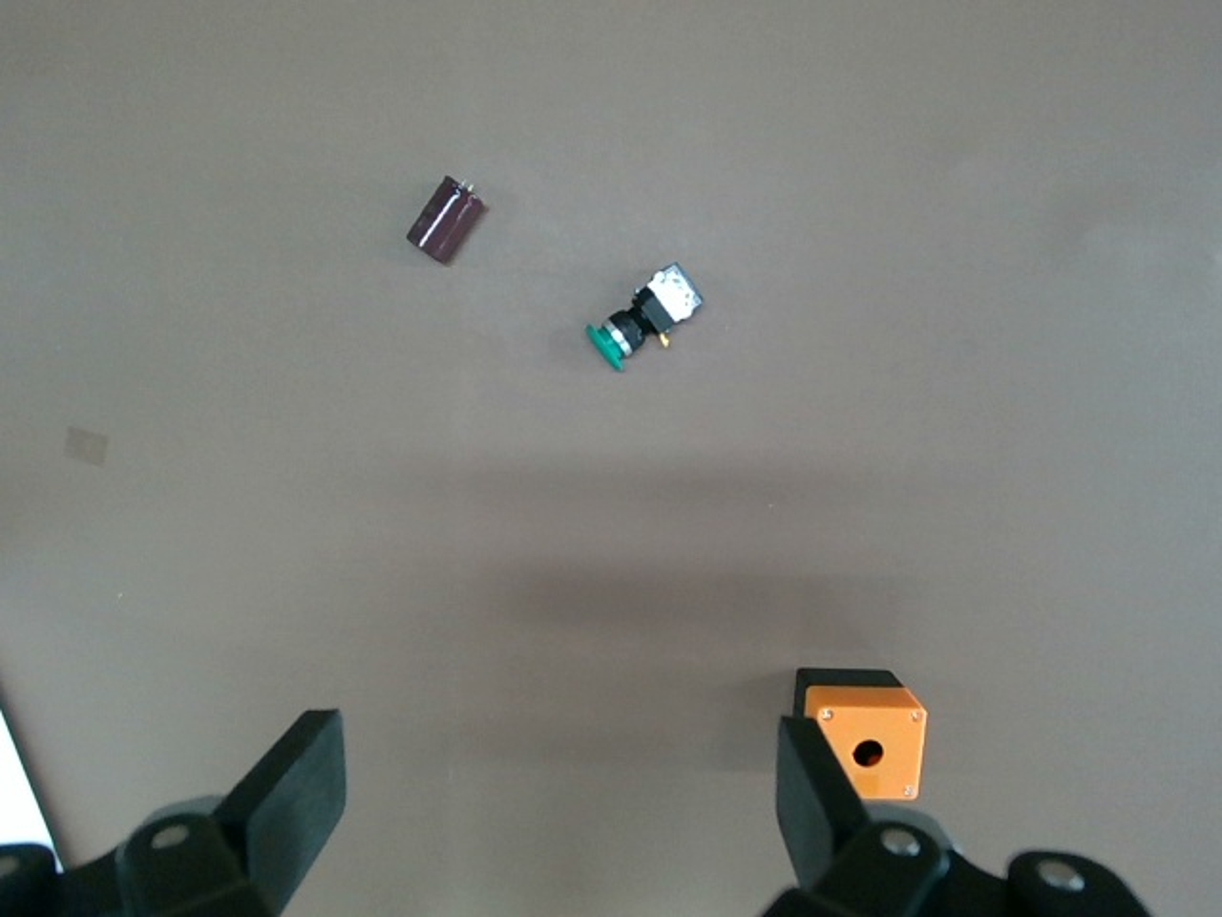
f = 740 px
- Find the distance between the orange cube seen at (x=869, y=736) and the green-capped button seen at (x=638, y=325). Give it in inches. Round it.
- Roughly 13 inches.
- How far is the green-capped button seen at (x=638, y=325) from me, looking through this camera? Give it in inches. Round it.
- Roughly 20 inches.
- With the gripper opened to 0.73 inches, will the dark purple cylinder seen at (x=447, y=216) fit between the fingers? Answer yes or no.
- No.
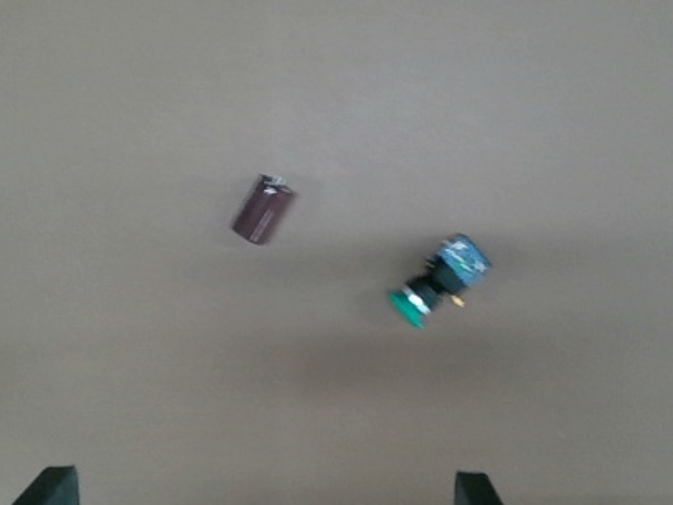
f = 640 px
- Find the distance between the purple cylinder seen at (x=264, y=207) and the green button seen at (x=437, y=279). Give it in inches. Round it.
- Roughly 6 inches.
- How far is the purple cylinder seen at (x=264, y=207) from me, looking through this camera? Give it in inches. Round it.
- Roughly 20 inches.
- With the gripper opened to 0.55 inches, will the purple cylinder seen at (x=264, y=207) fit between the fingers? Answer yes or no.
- No.
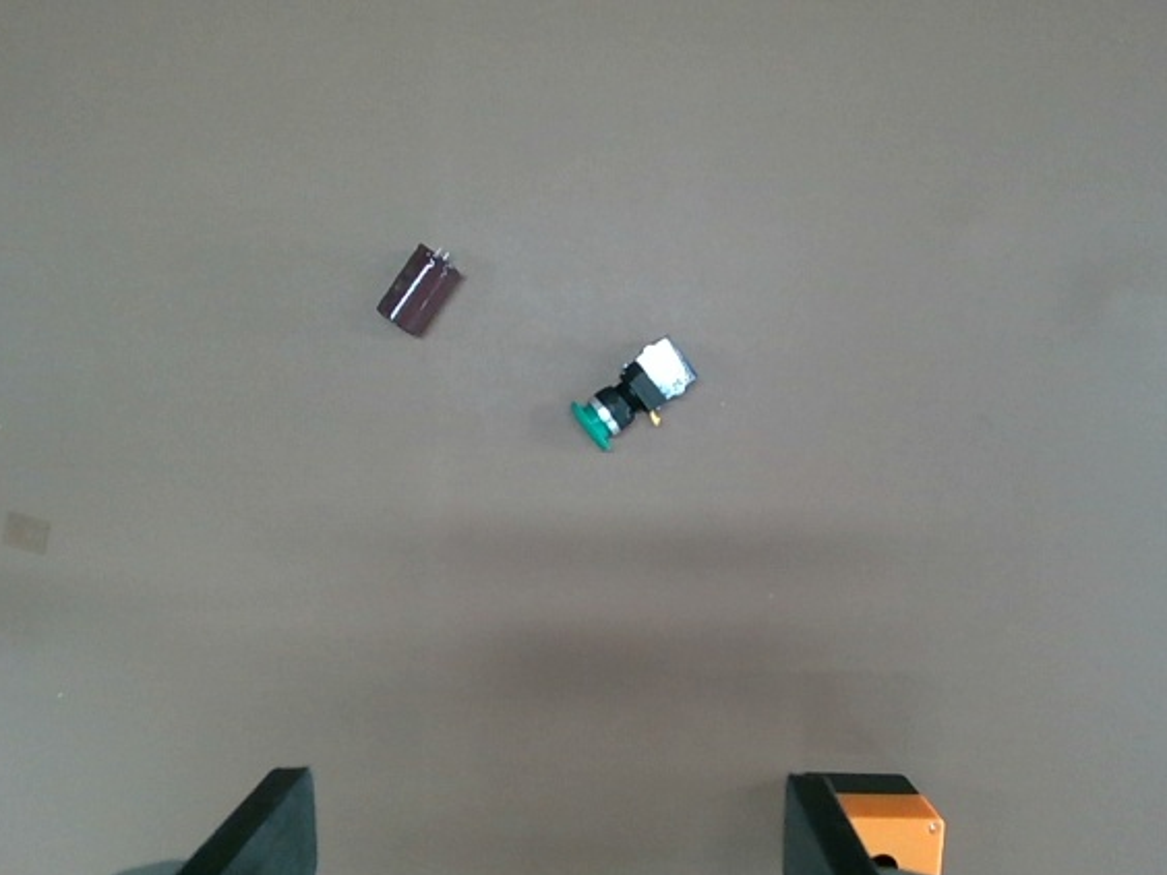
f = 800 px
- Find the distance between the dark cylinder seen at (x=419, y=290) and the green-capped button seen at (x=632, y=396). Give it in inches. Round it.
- Roughly 6 inches.
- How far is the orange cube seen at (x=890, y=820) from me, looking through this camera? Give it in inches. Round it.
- Roughly 20 inches.
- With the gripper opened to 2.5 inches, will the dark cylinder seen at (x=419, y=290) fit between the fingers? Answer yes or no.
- Yes.
